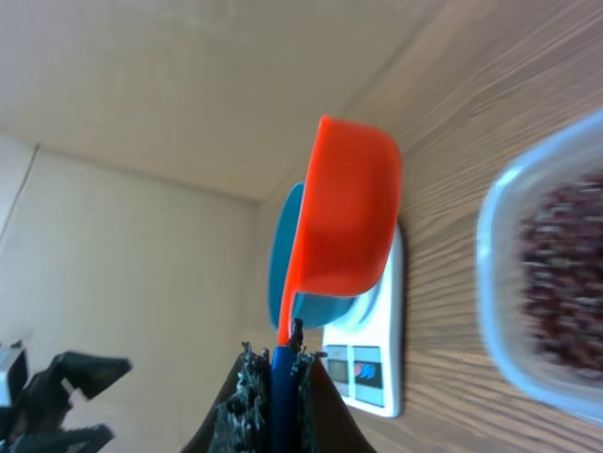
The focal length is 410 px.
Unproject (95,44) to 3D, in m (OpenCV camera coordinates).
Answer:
(-0.315, -0.277, 0.615)

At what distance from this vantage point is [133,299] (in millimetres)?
1124

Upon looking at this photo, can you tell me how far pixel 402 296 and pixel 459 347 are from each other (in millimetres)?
88

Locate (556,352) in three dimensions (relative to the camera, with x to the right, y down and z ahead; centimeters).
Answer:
(11.7, 5.7, 18.9)

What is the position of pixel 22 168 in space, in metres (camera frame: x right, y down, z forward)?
(-0.730, -0.150, 1.048)

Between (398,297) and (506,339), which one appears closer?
(506,339)

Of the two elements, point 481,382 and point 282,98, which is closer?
point 481,382

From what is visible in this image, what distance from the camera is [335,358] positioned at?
48.3cm

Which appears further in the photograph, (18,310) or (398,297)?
(18,310)

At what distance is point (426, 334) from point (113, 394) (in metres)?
0.996

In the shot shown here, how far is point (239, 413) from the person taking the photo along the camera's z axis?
0.207 feet

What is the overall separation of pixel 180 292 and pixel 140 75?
2.213 ft

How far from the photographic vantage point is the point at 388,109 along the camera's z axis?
1.755 ft

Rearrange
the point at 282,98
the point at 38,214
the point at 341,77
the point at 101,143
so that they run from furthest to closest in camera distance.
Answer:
1. the point at 38,214
2. the point at 101,143
3. the point at 282,98
4. the point at 341,77

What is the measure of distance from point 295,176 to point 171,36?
40.9 centimetres

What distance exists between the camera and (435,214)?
0.390 m

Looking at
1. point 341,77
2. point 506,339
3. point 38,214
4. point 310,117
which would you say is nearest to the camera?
point 506,339

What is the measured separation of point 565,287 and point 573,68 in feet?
0.556

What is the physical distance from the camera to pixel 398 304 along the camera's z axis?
15.73 inches

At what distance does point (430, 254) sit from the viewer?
38.6 centimetres

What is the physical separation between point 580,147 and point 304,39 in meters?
0.442

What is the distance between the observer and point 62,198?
1.082m

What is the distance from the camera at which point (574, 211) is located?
20.0 cm
